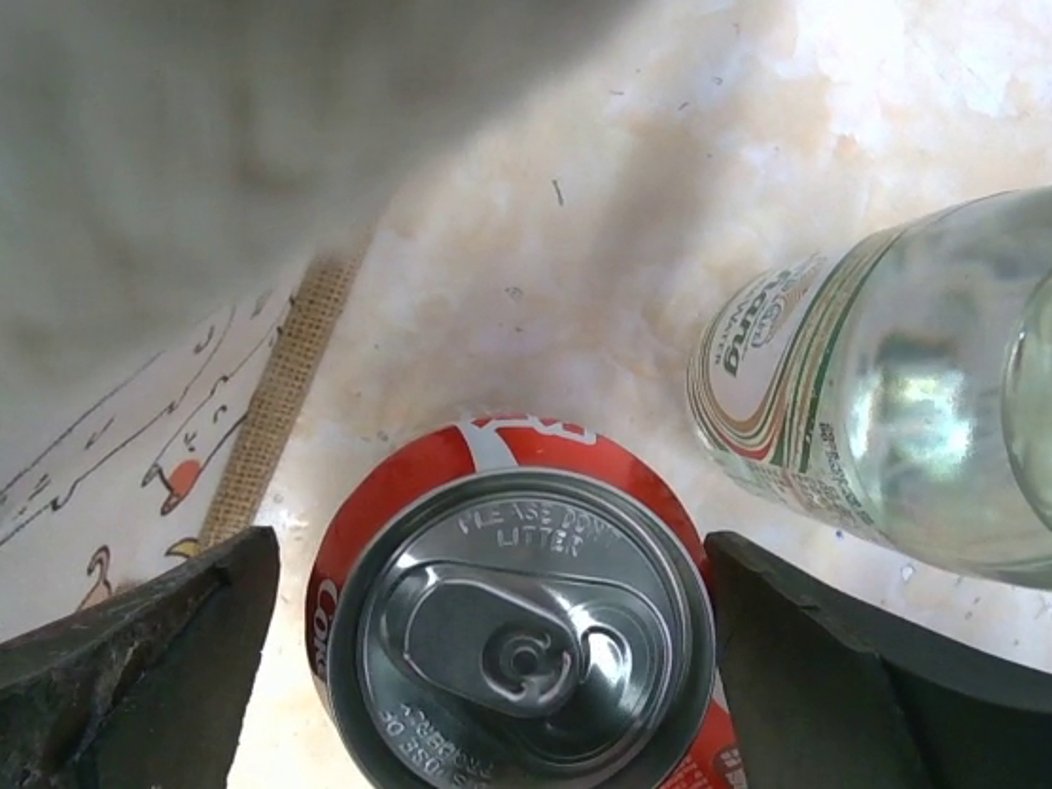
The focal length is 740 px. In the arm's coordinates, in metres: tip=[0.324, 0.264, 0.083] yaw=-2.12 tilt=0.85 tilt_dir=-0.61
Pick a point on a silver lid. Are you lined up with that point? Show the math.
Silver lid: at (521, 640)
Going straight down, the gripper lands at: (492, 547)
Error right in the picture ≈ 0.003 m
Error up in the picture ≈ -0.011 m
Picture right, in the arm's axes = (cos(yaw), sin(yaw)) = (cos(-2.12), sin(-2.12)) = (-0.522, -0.853)
Picture up, in the arm's axes = (-sin(yaw), cos(yaw)) = (0.853, -0.522)
Move = error right * picture right + error up * picture up = 0.003 * (-0.522, -0.853) + (-0.011) * (0.853, -0.522) = (-0.011, 0.003) m
New position = tip + move = (0.324, 0.264) + (-0.011, 0.003) = (0.313, 0.267) m
Distance to move = sqrt((-0.011)^2 + 0.003^2) = 0.011 m
Lined up (within 0.02 m)? 0.011 < 0.02, so yes
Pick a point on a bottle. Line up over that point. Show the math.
Bottle: at (909, 388)
Going straight down, the gripper lands at: (492, 547)
Error right in the picture ≈ 0.058 m
Error up in the picture ≈ 0.030 m
Picture right, in the arm's axes = (cos(yaw), sin(yaw)) = (cos(-2.12), sin(-2.12)) = (-0.522, -0.853)
Picture up, in the arm's axes = (-sin(yaw), cos(yaw)) = (0.853, -0.522)
Move = error right * picture right + error up * picture up = 0.058 * (-0.522, -0.853) + 0.030 * (0.853, -0.522) = (-0.005, -0.065) m
New position = tip + move = (0.324, 0.264) + (-0.005, -0.065) = (0.319, 0.199) m
Distance to move = sqrt((-0.005)^2 + (-0.065)^2) = 0.065 m
Already lined up (within 0.02 m)? 0.065 >= 0.02, so no
